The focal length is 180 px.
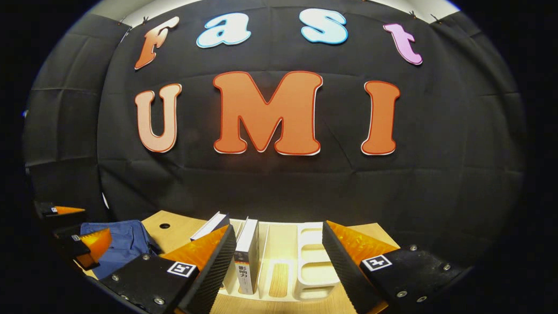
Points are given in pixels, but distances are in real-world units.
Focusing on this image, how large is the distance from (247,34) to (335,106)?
0.460 m

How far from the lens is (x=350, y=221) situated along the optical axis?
0.620 m

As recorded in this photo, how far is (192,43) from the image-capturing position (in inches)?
19.52

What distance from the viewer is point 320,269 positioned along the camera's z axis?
0.286m

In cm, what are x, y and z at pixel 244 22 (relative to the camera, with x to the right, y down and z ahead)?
(-13.4, -62.4, 48.3)

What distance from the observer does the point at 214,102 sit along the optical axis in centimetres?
53.8

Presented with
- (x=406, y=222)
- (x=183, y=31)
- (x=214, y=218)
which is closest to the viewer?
(x=214, y=218)

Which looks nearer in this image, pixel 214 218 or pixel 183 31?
pixel 214 218

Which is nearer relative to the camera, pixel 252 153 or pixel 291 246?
pixel 291 246

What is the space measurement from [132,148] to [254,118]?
64.3cm

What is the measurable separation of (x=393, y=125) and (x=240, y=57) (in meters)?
0.615

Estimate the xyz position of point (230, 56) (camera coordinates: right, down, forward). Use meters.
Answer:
(-0.174, -0.409, 0.502)

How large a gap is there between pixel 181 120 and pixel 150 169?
33.4cm

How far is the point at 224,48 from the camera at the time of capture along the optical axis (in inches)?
19.62

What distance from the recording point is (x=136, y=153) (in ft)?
2.006

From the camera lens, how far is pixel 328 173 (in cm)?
56.9

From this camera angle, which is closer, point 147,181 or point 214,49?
point 214,49

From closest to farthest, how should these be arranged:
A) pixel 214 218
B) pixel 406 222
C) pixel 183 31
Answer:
pixel 214 218 → pixel 183 31 → pixel 406 222

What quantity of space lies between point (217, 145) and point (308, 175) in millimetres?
339

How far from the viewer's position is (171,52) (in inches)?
19.65

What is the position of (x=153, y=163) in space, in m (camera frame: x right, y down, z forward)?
(-0.570, 0.044, 0.629)

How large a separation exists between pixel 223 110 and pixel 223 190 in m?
0.338

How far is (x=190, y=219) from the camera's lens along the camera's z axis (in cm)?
70.7
